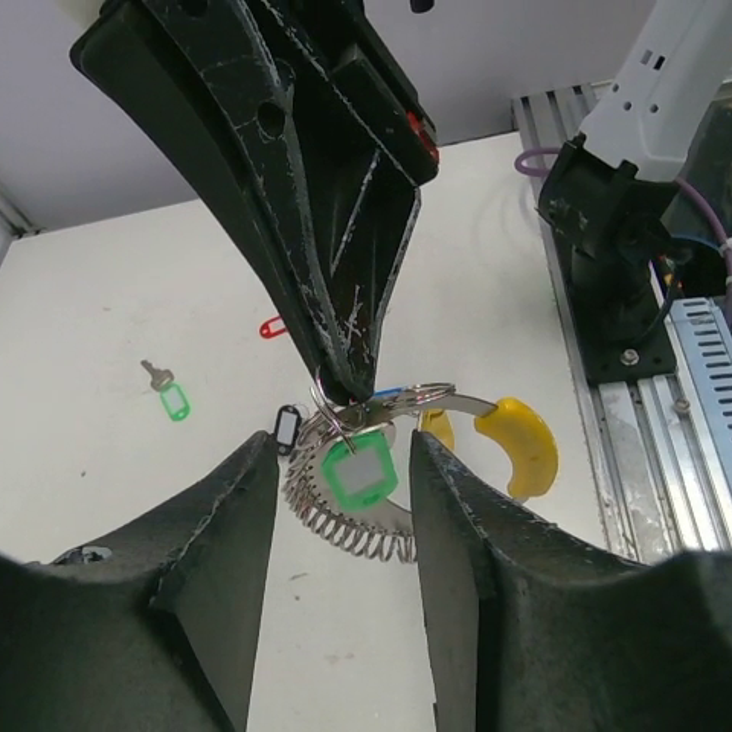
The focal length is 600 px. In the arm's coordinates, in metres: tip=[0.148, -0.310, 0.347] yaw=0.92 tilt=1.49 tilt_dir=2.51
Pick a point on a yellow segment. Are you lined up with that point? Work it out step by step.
Yellow segment: at (513, 426)
Going straight down, the gripper lands at: (482, 663)
Error right in the image ≈ 0.042 m
Error up in the image ≈ 0.026 m
Image right, in the arm's axes = (cos(yaw), sin(yaw)) = (cos(0.92), sin(0.92)) = (0.606, 0.796)
Image up, in the arm's axes = (-sin(yaw), cos(yaw)) = (-0.796, 0.606)
Move = error right × image right + error up × image up = 0.042 × (0.606, 0.796) + 0.026 × (-0.796, 0.606) = (0.005, 0.049) m
Goal = tip + move = (0.148, -0.310) + (0.005, 0.049) = (0.153, -0.261) m
Length of the move = √(0.005² + 0.049²) = 0.049 m
Lined up (within 0.02 m)? 0.049 ≥ 0.02, so no
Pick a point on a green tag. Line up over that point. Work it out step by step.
Green tag: at (363, 479)
Going straight down, the gripper lands at: (482, 663)
Error right in the image ≈ -0.006 m
Error up in the image ≈ 0.009 m
Image right, in the arm's axes = (cos(yaw), sin(yaw)) = (cos(0.92), sin(0.92)) = (0.606, 0.796)
Image up, in the arm's axes = (-sin(yaw), cos(yaw)) = (-0.796, 0.606)
Move = error right × image right + error up × image up = -0.006 × (0.606, 0.796) + 0.009 × (-0.796, 0.606) = (-0.011, 0.001) m
Goal = tip + move = (0.148, -0.310) + (-0.011, 0.001) = (0.137, -0.309) m
Length of the move = √((-0.011)² + 0.001²) = 0.011 m
Lined up already (within 0.02 m)? 0.011 < 0.02, so yes
